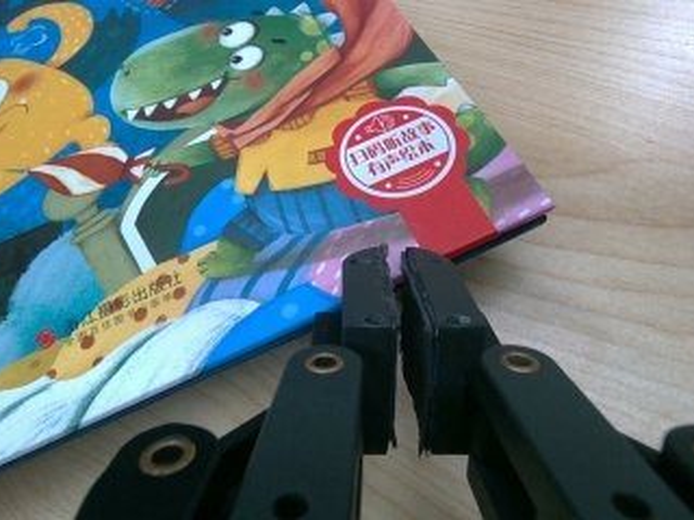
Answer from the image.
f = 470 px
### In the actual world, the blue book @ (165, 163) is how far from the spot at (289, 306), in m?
It comes to 0.067m.

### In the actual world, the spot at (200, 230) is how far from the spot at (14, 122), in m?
It comes to 0.103m.

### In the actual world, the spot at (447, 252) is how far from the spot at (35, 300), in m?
It comes to 0.099m.

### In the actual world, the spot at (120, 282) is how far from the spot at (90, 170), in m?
It comes to 0.051m.

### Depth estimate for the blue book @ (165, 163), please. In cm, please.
That's 13.7cm.

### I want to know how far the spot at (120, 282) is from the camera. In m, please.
The spot at (120, 282) sits about 0.112m away.

